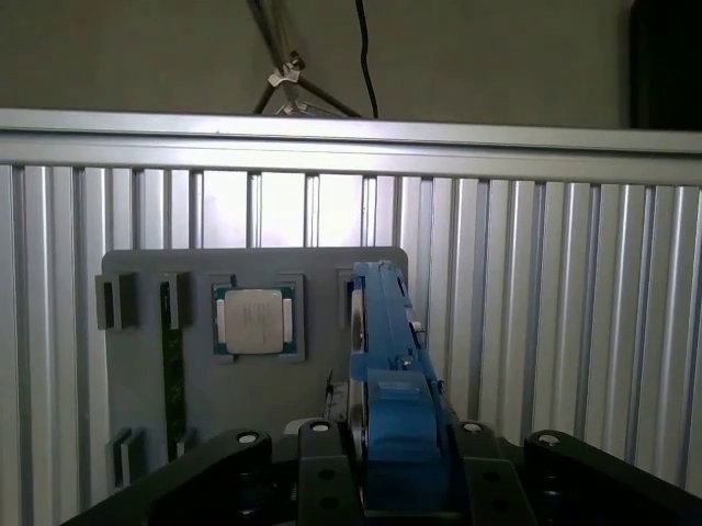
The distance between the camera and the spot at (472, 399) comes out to 31.5 cm.
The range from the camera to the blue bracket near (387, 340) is 16.1 cm.
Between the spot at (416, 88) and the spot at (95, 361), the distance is 102.8 cm.
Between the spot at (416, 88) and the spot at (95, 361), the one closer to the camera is the spot at (95, 361).
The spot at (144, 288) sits 28.9 cm from the camera.
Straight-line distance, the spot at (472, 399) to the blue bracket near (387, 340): 18.4 cm.
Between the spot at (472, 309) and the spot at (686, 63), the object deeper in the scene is the spot at (686, 63).
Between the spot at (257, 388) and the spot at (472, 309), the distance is 16.1 cm.
